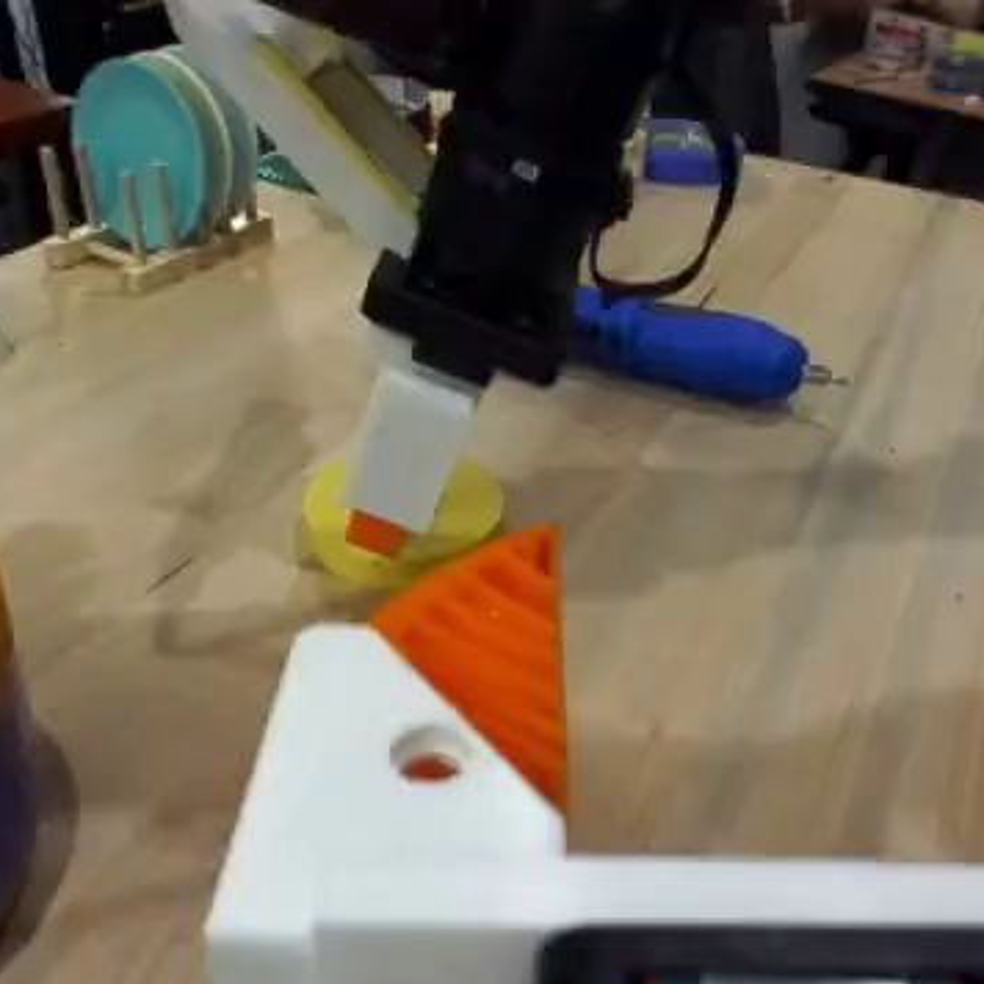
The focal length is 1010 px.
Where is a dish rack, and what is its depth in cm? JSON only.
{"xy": [153, 266], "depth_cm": 63.6}
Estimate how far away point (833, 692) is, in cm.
39.0
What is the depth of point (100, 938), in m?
0.293
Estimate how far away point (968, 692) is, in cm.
39.4
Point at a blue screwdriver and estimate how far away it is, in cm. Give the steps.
Pixel: (717, 355)
Edge pixels: (700, 392), (716, 311)
Size in the image = √((716 - 700)² + (392 - 311)²) = 83 px
True size ≈ 4.5 cm
Distance from the camera = focal length × true size / size in the image = 1010 × 4.5 / 83 = 54.8 cm
